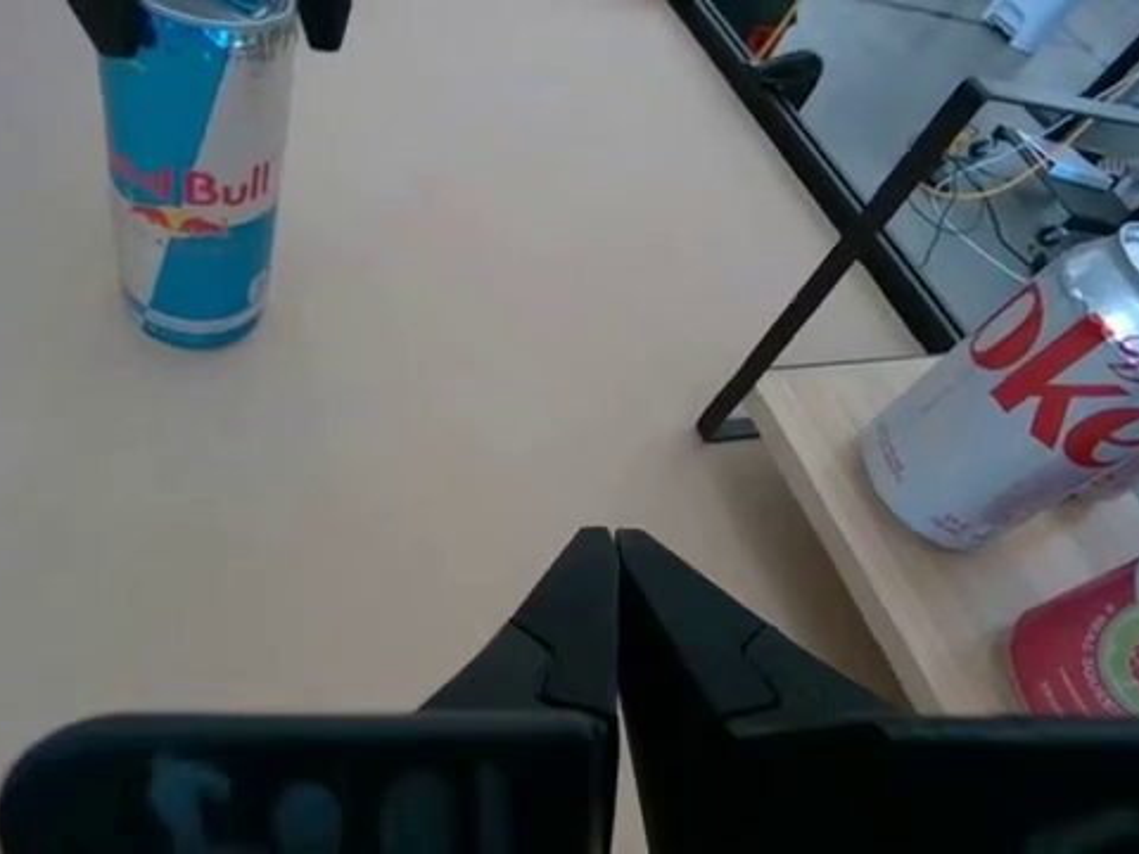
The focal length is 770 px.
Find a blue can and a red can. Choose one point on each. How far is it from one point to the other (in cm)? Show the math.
Blue can: pixel (195, 93), depth ≈ 22.5 cm
Red can: pixel (1125, 342), depth ≈ 23.0 cm
Gap across the image ≈ 28.7 cm
Depth gap = 23.0 - 22.5 = 0.5 cm
Straight-line distance = √(gap across the image² + depth gap²) = √(28.7² + 0.5²) = 28.7 cm
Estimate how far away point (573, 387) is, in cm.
35.3
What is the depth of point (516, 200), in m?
0.42
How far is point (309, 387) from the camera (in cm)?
30.2
